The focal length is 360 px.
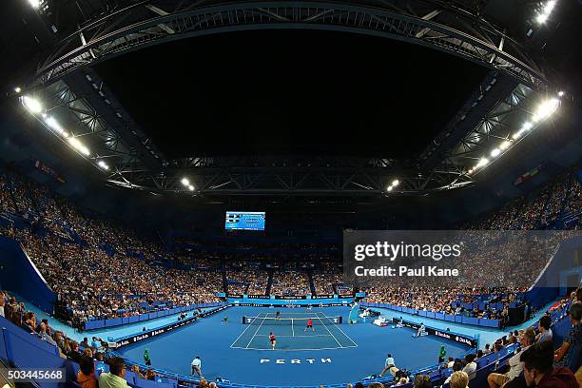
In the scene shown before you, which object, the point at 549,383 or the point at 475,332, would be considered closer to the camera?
the point at 549,383

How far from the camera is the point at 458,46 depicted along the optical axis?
1605 cm

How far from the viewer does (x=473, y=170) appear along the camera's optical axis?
1276 inches

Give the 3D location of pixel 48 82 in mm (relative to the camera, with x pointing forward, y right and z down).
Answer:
(17141, -11649, -5357)

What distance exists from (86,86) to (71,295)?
14760 millimetres

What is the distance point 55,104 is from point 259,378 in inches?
841

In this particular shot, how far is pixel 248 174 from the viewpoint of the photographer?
33.5 m

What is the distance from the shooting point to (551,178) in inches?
1256

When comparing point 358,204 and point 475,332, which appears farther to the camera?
point 358,204

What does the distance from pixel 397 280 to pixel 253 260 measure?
25445mm

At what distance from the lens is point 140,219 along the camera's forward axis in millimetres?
51156

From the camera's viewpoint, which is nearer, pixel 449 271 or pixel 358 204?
pixel 449 271

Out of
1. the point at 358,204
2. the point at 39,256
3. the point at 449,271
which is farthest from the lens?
the point at 358,204

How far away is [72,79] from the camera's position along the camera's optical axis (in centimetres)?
2050

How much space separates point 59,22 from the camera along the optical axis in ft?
49.4

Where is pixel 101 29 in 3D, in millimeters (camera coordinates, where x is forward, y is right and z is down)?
(15289, -8113, -7056)

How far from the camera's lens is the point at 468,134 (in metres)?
26.3

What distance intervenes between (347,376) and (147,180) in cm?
3110

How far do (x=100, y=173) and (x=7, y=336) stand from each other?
34.0 metres

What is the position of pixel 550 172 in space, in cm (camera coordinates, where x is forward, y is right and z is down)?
(3138, 2274, -188)

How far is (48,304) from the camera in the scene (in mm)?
23938

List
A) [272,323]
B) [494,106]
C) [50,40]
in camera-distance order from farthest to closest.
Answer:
1. [272,323]
2. [494,106]
3. [50,40]

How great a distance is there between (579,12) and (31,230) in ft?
118
